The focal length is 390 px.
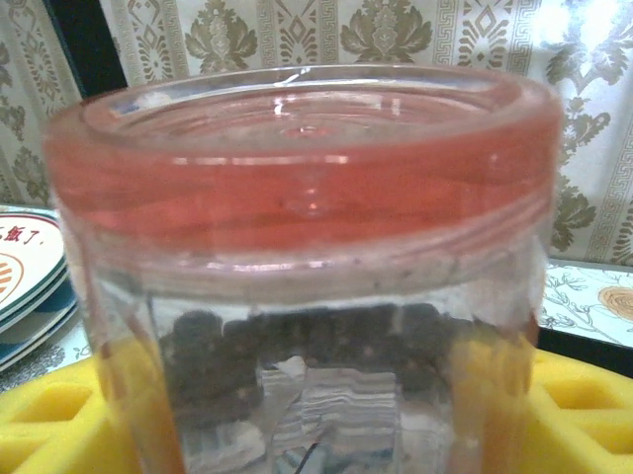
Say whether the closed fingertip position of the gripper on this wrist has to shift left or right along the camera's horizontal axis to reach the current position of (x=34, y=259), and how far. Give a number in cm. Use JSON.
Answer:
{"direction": "left", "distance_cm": 22.3}

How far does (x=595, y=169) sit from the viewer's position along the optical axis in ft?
0.961

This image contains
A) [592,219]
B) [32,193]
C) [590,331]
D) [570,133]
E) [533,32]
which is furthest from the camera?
[32,193]

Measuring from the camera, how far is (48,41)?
1.225 feet

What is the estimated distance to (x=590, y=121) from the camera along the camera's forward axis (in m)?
0.280

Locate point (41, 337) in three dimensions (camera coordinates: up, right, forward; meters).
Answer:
(-0.063, -0.173, 0.237)

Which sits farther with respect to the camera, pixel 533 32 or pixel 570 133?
pixel 570 133

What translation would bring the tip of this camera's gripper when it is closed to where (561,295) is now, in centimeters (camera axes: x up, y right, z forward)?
(-0.8, 17.6, 18.8)

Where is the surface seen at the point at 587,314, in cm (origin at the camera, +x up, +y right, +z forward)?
(-5.3, 18.3, 26.0)

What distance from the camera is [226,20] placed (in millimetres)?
319

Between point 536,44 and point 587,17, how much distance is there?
0.031 m

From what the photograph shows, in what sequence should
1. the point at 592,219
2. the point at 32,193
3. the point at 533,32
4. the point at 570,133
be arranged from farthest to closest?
the point at 32,193 > the point at 592,219 > the point at 570,133 > the point at 533,32

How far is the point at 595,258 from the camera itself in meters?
0.321

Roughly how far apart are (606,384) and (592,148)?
0.280 metres

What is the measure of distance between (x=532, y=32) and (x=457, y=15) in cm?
5.3

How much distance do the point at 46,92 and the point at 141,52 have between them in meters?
0.133

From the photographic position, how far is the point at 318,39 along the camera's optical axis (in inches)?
12.08

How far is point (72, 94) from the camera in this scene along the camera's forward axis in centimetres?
39.3

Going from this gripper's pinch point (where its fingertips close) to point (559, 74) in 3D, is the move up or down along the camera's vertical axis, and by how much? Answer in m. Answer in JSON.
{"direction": "up", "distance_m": 0.152}

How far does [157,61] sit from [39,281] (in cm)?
21.6

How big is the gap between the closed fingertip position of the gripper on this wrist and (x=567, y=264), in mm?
306

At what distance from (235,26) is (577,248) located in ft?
1.121

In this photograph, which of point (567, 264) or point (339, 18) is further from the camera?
point (567, 264)

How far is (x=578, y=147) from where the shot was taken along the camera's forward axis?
290 mm

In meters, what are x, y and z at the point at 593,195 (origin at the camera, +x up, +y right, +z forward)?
(0.033, 0.216, 0.301)

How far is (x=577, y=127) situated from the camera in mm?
284
